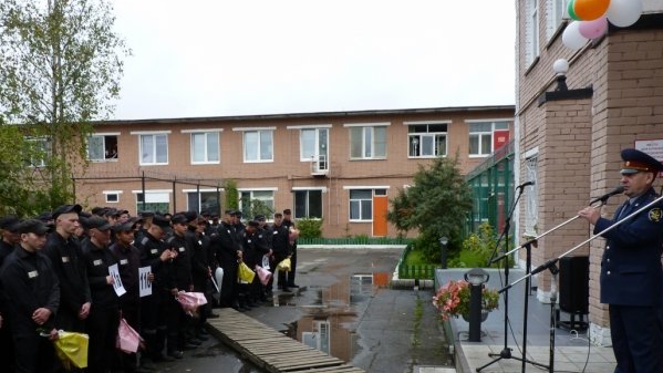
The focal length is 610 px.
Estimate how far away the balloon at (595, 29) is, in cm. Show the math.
Edge pixels: (578, 28), (608, 28)
Actual size ≈ 31.4 cm
Size in the image = 608 − 578 = 30 px
Depth = focal length × actual size / size in the image = 610 × 31.4 / 30 = 638.5 cm
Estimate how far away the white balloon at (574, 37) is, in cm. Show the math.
Edge pixels: (575, 20), (575, 50)
Actual size ≈ 33.2 cm
Size in the image = 50 − 20 = 30 px
Depth = focal length × actual size / size in the image = 610 × 33.2 / 30 = 675.1 cm
